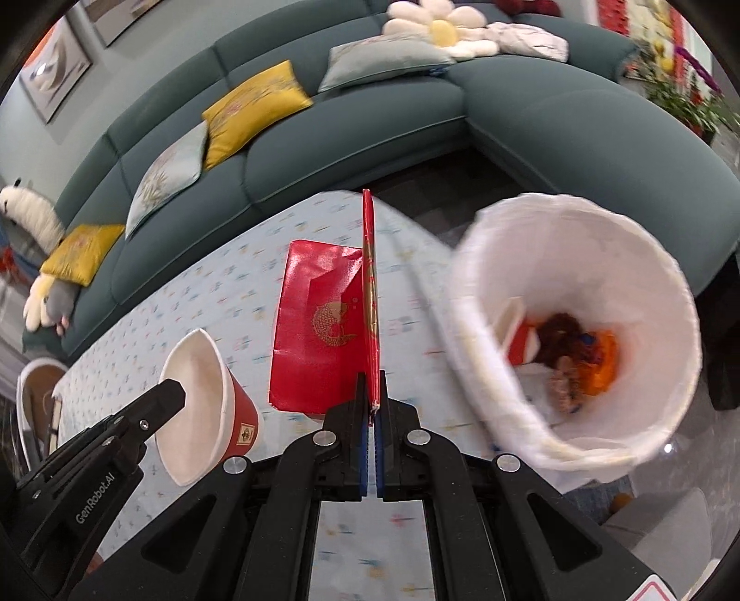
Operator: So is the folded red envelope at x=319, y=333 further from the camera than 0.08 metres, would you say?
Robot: yes
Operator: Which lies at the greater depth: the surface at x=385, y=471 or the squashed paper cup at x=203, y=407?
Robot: The squashed paper cup at x=203, y=407 is more distant.
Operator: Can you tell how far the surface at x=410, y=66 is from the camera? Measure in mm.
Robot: The depth is 630 millimetres.
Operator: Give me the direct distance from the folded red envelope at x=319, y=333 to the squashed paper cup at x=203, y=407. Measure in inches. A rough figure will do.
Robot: It's about 3 inches.
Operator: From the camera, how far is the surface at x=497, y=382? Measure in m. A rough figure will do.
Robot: Estimated at 0.17 metres.
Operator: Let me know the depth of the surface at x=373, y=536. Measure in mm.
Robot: The surface at x=373, y=536 sits about 162 millimetres away.
